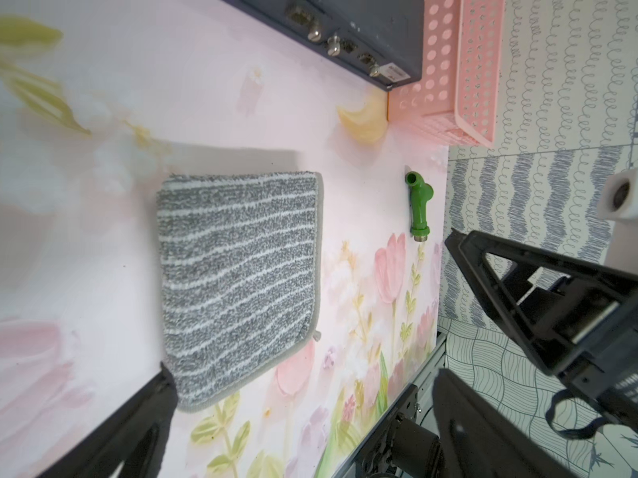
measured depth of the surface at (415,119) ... 0.33 metres
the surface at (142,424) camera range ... 0.08 metres
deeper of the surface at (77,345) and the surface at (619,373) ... the surface at (619,373)
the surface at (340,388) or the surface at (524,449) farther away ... the surface at (340,388)
